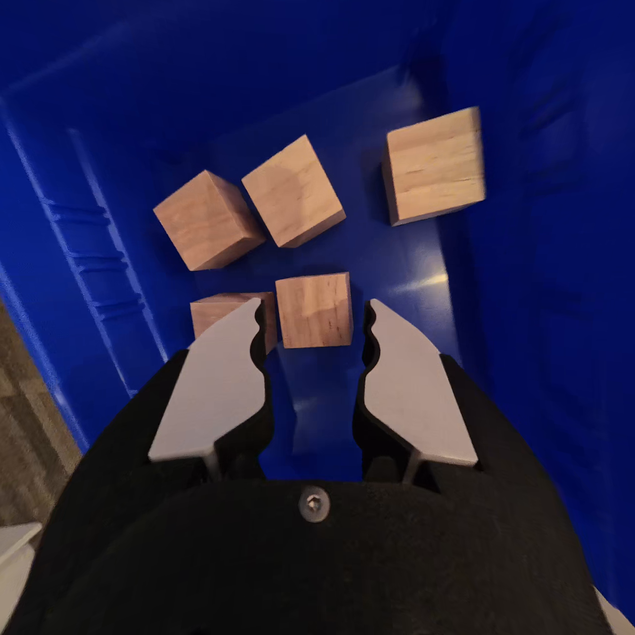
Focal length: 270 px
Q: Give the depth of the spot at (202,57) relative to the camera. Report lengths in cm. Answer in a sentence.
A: The camera is separated from the spot at (202,57) by 11.3 cm.
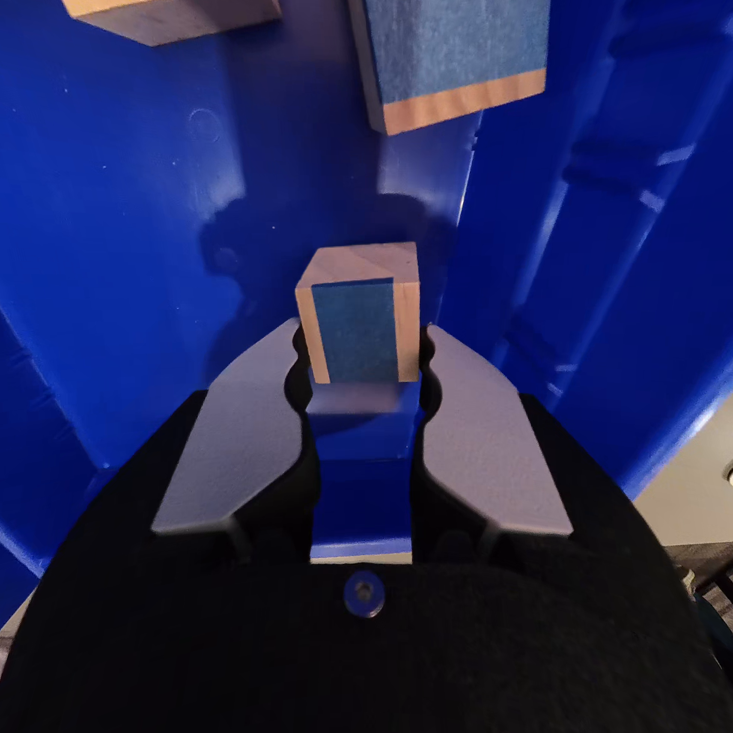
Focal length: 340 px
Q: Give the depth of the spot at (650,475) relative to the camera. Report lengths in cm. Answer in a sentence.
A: The camera is separated from the spot at (650,475) by 7.3 cm.
